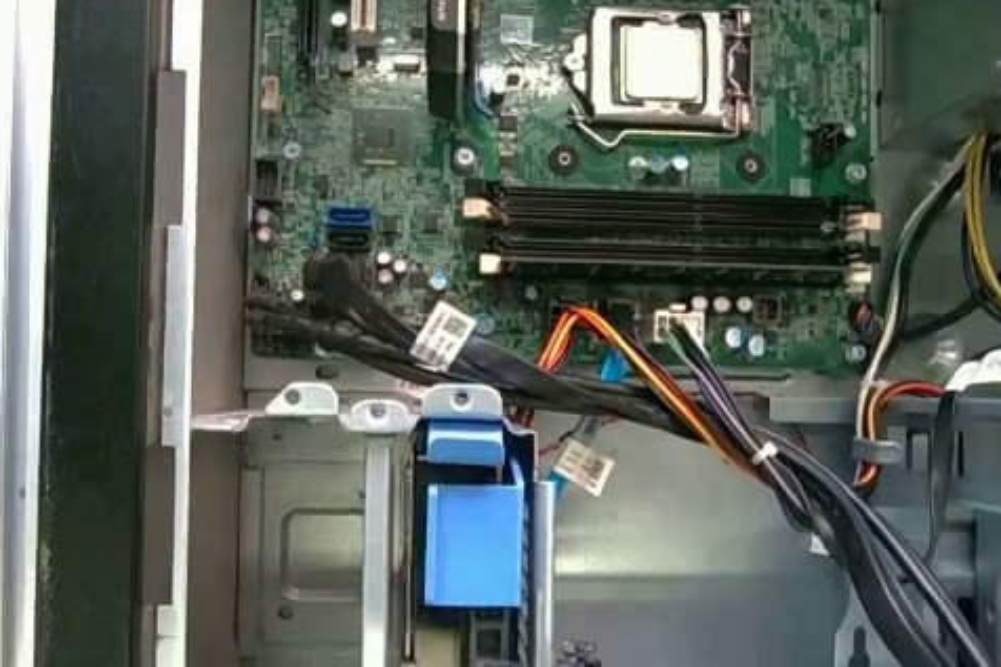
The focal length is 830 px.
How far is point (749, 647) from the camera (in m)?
0.344
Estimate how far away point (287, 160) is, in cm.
31.8
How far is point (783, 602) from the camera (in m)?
0.345
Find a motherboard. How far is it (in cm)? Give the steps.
Location: (556, 81)
Endpoints: (255, 115), (867, 115)
Apparent size = 867 - 255 = 612 px
Real size: about 24.4 cm
Depth = focal length * real size / apparent size = 830 * 24.4 / 612 = 33.1 cm
